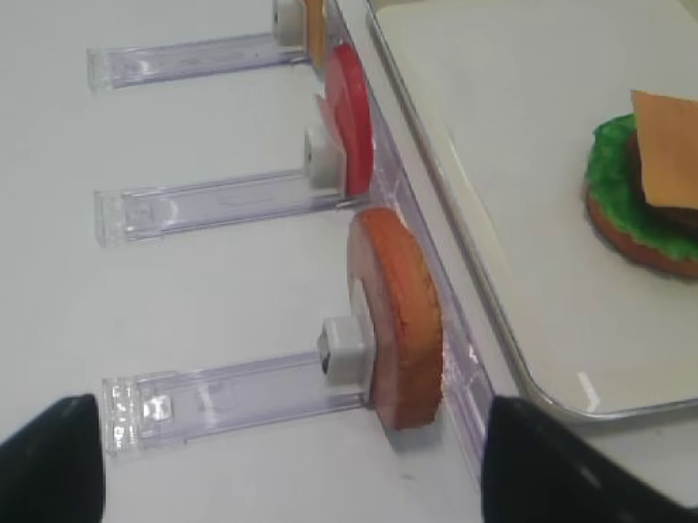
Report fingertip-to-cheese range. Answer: About 0.343 m
